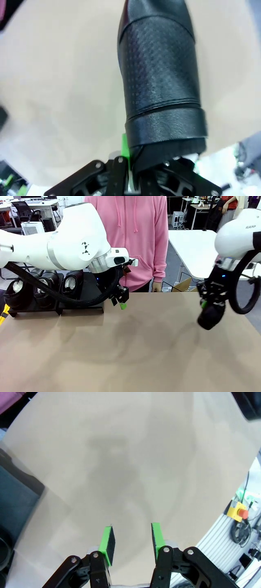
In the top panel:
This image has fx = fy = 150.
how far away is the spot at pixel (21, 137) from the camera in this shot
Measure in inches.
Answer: Its depth is about 17.0in.
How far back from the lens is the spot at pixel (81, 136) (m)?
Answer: Roughly 0.380m from the viewpoint.
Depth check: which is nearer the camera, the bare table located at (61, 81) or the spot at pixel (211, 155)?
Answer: The bare table located at (61, 81), it seems.
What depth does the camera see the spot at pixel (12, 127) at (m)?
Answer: It's about 0.415m away.
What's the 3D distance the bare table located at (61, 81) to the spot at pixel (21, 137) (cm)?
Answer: It comes to 33.1cm.
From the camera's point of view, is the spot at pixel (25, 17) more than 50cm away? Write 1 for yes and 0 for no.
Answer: 0
